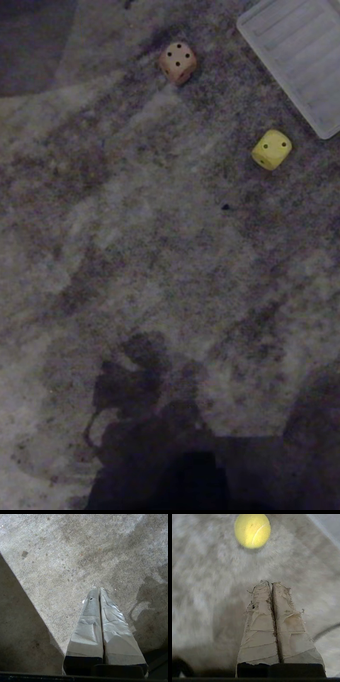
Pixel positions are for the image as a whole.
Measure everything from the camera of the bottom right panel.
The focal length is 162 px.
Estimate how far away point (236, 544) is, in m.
0.334
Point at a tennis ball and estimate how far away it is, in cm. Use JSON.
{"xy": [252, 528], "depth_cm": 26.6}
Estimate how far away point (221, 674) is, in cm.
55.0
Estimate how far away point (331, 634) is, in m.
0.475
